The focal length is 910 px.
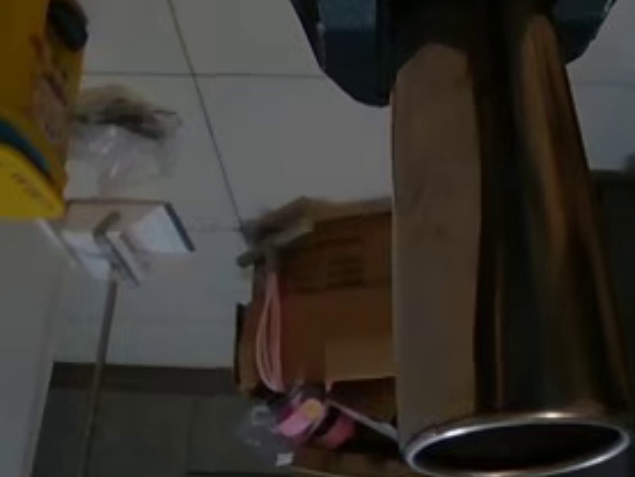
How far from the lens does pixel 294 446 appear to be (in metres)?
1.576

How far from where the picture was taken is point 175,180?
1468 mm

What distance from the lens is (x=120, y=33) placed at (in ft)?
3.770

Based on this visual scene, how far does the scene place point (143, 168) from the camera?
1312 millimetres

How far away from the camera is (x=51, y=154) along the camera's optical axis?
3.390 ft

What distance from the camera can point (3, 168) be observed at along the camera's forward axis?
98.4 cm

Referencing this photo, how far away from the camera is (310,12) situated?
0.082 metres

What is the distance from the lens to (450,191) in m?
0.073

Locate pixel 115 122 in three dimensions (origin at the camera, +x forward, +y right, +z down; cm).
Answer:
(126.7, -28.1, -16.2)

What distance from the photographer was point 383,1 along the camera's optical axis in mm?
71
